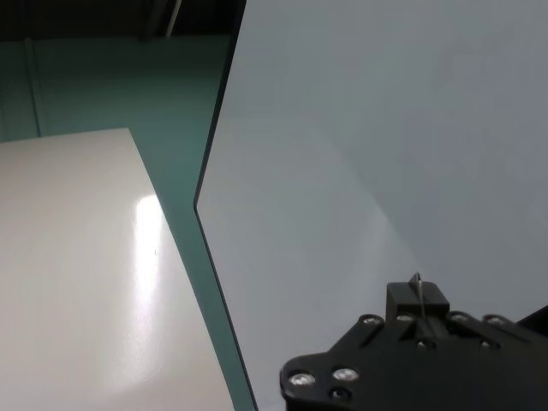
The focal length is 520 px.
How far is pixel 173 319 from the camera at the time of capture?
1303 millimetres

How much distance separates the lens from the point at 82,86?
1952 millimetres

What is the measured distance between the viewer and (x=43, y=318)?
1242 mm

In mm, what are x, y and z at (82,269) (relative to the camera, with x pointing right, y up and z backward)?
(-520, -147, -1361)

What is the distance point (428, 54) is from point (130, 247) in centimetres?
123.4

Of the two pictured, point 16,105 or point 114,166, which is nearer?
point 114,166

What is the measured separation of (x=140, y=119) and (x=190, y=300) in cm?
88.3

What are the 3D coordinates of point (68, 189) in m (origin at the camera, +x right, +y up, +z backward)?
(-0.635, 0.069, -1.556)

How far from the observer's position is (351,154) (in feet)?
1.46

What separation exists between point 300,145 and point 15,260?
42.97 inches

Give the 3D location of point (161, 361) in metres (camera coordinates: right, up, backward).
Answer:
(-0.282, -0.348, -1.219)

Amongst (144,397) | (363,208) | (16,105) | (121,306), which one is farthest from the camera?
(16,105)

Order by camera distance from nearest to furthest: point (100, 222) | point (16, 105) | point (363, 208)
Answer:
point (363, 208) → point (100, 222) → point (16, 105)

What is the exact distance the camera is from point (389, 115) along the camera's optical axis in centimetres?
38.7

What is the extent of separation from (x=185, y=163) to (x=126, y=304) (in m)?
0.73

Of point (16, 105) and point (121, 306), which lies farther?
point (16, 105)

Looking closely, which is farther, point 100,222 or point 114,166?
point 114,166

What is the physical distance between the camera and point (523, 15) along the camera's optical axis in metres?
0.27

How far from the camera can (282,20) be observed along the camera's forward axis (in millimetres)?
523

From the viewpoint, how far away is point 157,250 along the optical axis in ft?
4.76

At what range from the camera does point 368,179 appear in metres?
0.42

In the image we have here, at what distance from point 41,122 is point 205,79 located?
669mm

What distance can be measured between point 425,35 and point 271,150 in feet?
0.94
